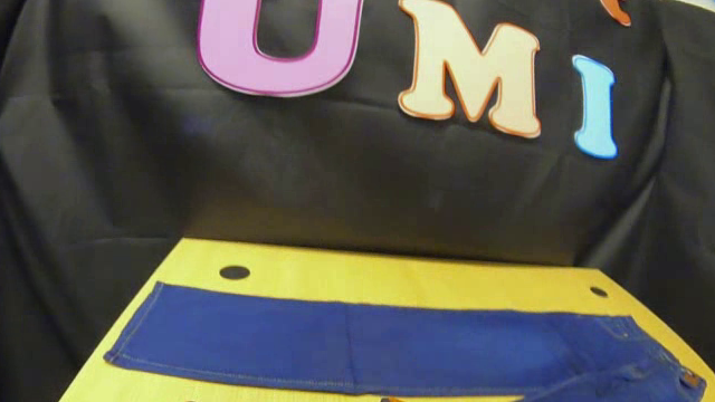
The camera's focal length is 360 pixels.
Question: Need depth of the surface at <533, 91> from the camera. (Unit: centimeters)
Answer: Approx. 68.0 centimeters.

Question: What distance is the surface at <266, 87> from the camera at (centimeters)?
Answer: Approx. 57.0 centimeters.

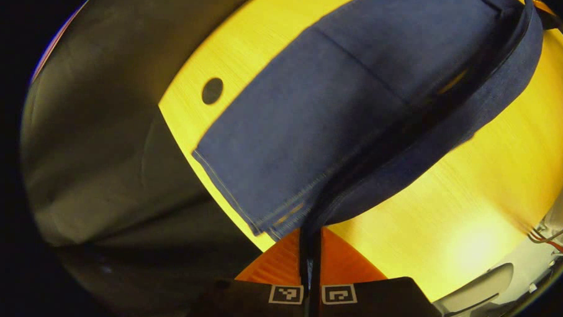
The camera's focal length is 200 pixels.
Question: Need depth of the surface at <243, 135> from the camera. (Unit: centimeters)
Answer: Approx. 22.4 centimeters.

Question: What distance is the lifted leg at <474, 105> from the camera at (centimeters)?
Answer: Approx. 10.8 centimeters.

